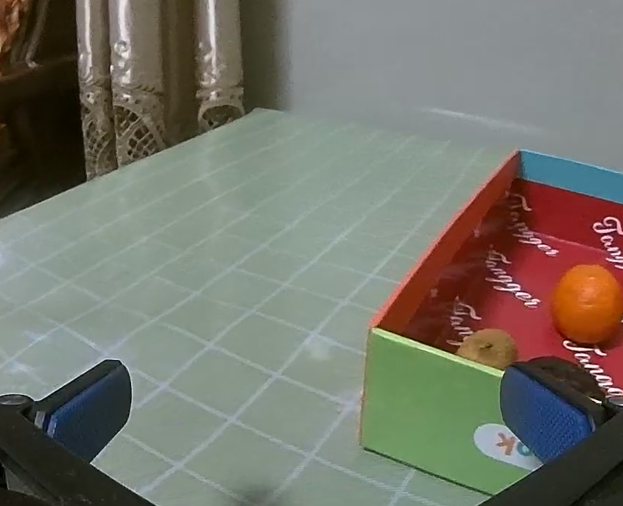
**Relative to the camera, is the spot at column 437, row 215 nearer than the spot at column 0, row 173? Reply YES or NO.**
YES

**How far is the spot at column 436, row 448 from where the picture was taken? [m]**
It's about 0.187m away.

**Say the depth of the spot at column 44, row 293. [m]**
Roughly 0.297m.

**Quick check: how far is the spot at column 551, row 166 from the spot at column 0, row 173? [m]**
Around 0.703m.

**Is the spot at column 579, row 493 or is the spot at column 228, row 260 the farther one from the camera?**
The spot at column 228, row 260, it's more distant.

